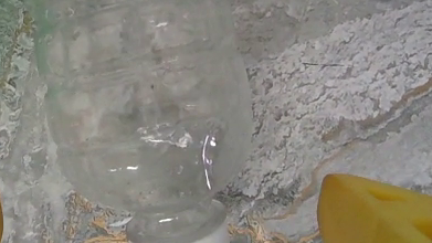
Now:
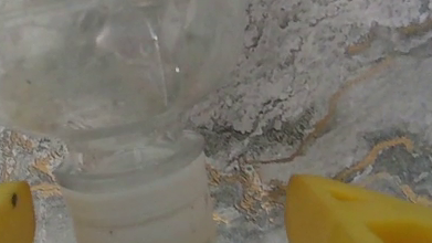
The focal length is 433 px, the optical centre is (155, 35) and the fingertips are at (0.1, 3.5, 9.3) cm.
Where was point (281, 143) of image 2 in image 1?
[278, 204]
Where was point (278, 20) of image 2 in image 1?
[274, 115]
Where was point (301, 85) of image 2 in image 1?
[291, 162]
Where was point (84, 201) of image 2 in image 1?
out of view
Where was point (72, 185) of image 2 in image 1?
[140, 241]
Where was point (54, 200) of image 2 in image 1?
out of view
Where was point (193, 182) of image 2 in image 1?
[221, 237]
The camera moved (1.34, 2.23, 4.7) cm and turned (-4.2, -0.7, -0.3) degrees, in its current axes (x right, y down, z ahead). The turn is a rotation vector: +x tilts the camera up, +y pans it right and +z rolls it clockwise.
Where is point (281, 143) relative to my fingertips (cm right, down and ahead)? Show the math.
Match in image 1: (278, 204)
Lens distortion: small
Corrected for the turn = (278, 204) rotated by (4.2, 0.7, 0.3) degrees = (280, 170)
Parallax in y = 170 - 143 = 27 px
Pixels from centre = 170 - 35 = 135 px
Depth = (focal length * move down - pixels from centre * move ahead) / parallax = (433 * 2.23 - 135 * 4.7) / 27 = (965.59 - 634.5) / 27 = 331.09 / 27 = 12.3 cm
Right of the camera = (x - centre x) * depth / focal length = (281 - 155) * 12.3 / 433 = 3.6 cm
Down from the camera = (y - centre y) * depth / focal length = (143 - 35) * 12.3 / 433 = 3.1 cm
Offset = (right, down, depth) - fingertips = (3.6, 3.1, 12.3) - (0.1, 3.5, 9.3) = (3.5, -0.4, 3.0) cm
If I closed now, would that point be between the fingertips? no
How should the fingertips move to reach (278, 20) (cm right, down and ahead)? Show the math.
Match in image 1: (274, 115)
Lens distortion: small
Corrected for the turn = (274, 115) rotated by (4.2, 0.7, 0.3) degrees = (278, 83)
Parallax in y = 83 - 20 = 63 px
Pixels from centre = 83 - 35 = 48 px
Depth = (focal length * move down - pixels from centre * move ahead) / parallax = (433 * 2.23 - 48 * 4.7) / 63 = (965.59 - 225.6) / 63 = 739.99 / 63 = 11.7 cm
Right of the camera = (x - centre x) * depth / focal length = (278 - 155) * 11.7 / 433 = 3.3 cm
Down from the camera = (y - centre y) * depth / focal length = (20 - 35) * 11.7 / 433 = -0.4 cm
Offset = (right, down, depth) - fingertips = (3.3, -0.4, 11.7) - (0.1, 3.5, 9.3) = (3.2, -3.9, 2.4) cm
If I closed now, would that point be between the fingertips? no
